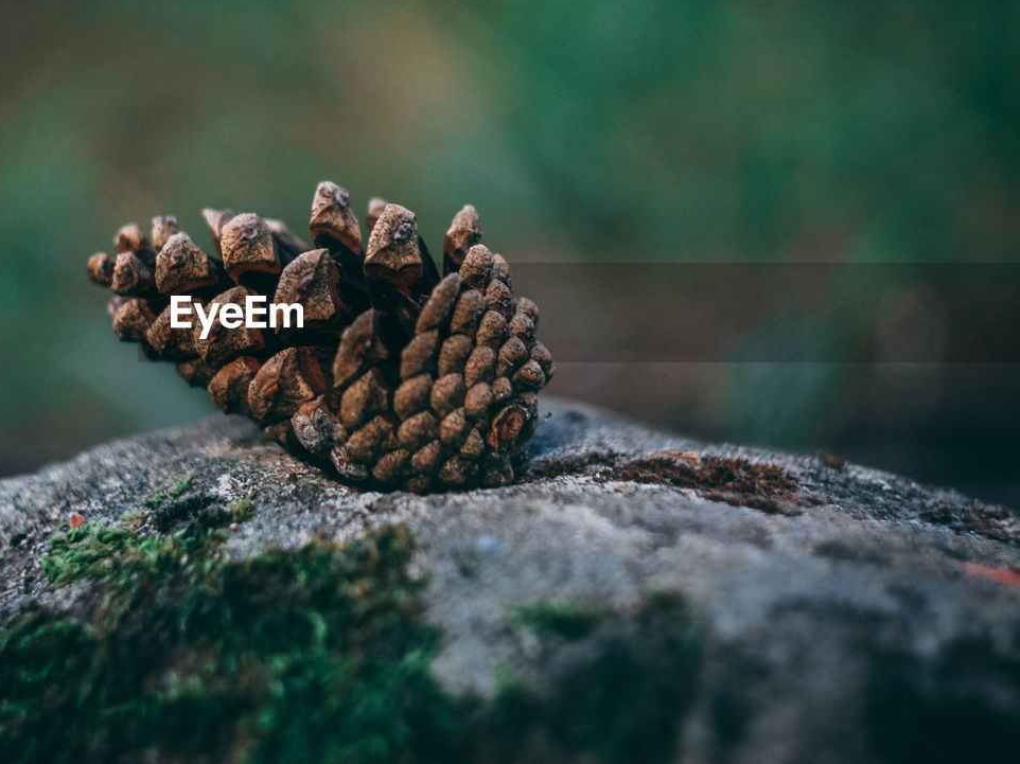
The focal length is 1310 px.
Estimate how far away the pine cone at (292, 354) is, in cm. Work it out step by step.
Edge pixels: (87, 272), (552, 357)
Real size ≈ 6.8 cm
Apparent size = √((552 − 87)² + (357 − 272)²) = 473 px
Depth = focal length × real size ÷ apparent size = 1310 × 6.8 ÷ 473 = 18.8 cm
